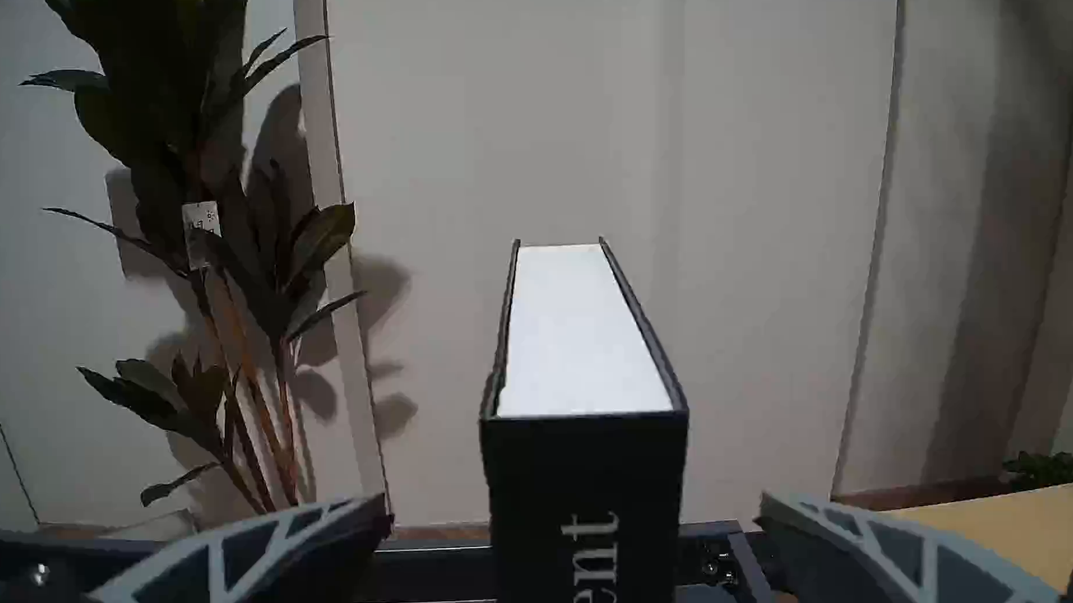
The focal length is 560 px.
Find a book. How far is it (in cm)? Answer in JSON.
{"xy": [581, 406], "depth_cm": 10.6}
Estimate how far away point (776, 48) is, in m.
1.16
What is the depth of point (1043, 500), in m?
0.57
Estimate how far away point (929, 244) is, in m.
1.55
